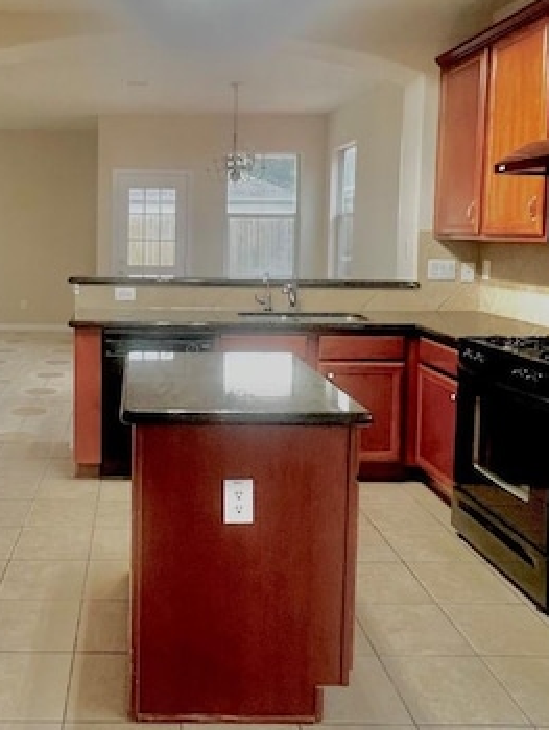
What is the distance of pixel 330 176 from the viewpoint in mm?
8029

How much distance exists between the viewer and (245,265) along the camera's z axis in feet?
27.2

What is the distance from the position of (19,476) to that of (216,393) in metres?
2.17

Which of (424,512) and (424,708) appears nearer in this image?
(424,708)

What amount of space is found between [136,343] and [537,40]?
94.9 inches

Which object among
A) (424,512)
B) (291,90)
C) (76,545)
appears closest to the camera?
(76,545)

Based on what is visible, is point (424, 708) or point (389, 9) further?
point (389, 9)

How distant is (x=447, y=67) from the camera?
4.05m

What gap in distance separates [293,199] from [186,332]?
495 cm

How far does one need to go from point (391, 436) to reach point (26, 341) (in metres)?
5.61

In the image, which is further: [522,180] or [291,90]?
[291,90]

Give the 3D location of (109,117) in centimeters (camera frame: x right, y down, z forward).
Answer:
(-191, -286, 738)

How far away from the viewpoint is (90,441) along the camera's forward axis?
3.78 m

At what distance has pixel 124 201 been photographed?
25.3 ft

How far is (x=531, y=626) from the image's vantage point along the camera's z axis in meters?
2.76

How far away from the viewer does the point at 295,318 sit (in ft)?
13.0

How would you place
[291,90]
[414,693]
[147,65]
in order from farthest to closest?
[291,90], [147,65], [414,693]

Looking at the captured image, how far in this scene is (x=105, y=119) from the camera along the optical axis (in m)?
7.40

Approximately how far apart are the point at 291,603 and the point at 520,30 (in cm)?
284

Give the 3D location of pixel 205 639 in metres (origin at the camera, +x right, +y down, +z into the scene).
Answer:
(-0.22, 0.74, 1.99)

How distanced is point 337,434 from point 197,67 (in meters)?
4.17

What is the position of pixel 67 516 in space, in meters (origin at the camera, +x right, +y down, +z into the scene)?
(-1.02, 0.71, 3.29)

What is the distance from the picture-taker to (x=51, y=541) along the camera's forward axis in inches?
118
